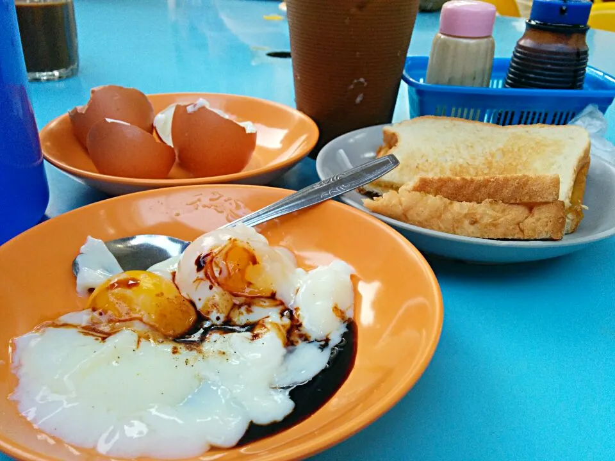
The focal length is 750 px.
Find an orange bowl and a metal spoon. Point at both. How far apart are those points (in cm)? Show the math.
Orange bowl: pixel (263, 164), depth: about 43.4 cm
Metal spoon: pixel (287, 205), depth: about 34.7 cm
Difference across the image: about 3.1 cm
Depth difference = 43.4 - 34.7 = 8.7 cm
Total distance = sqrt(difference across the image^2 + depth difference^2) = sqrt(3.1^2 + 8.7^2) = 9.2 cm
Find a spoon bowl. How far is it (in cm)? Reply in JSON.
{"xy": [141, 251], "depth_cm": 33.4}
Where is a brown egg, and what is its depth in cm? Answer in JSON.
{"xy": [128, 151], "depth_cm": 37.6}
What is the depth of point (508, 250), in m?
0.328
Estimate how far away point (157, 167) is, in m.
0.385
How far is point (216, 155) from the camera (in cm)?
39.0
